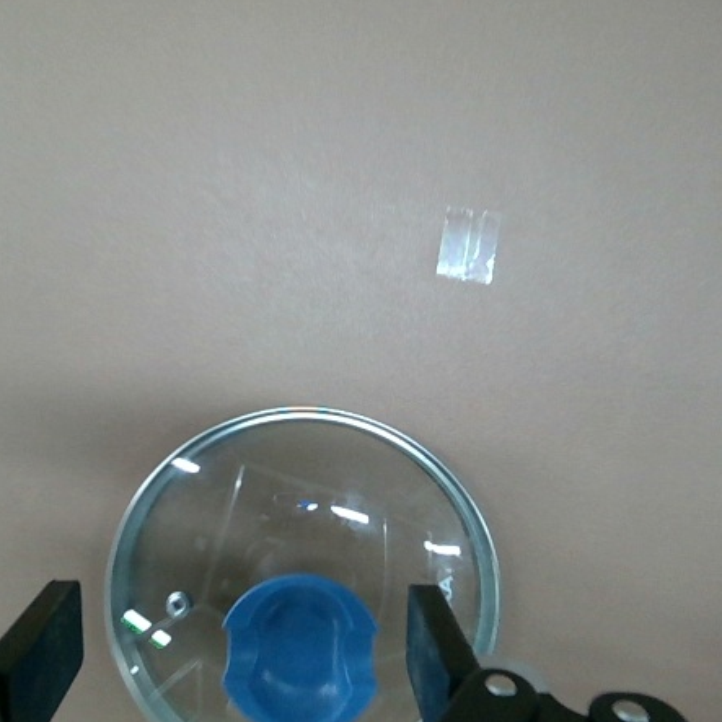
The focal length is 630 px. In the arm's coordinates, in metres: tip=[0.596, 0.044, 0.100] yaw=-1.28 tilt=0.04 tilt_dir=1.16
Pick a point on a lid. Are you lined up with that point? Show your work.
Lid: at (271, 548)
Spot straight below the gripper: (269, 490)
Gap right in the image ≈ 0.000 m
Gap up in the image ≈ -0.026 m
Image right, in the arm's axes = (cos(yaw), sin(yaw)) = (cos(-1.28), sin(-1.28)) = (0.287, -0.958)
Image up, in the arm's axes = (-sin(yaw), cos(yaw)) = (0.958, 0.287)
Move = gap right × image right + gap up × image up = 0.000 × (0.287, -0.958) + (-0.026) × (0.958, 0.287) = (-0.025, -0.007) m
Goal = tip + move = (0.596, 0.044) + (-0.025, -0.007) = (0.571, 0.037) m
Length of the move = √((-0.025)² + (-0.007)²) = 0.026 m
Lined up (within 0.02 m)? 0.026 ≥ 0.02, so no
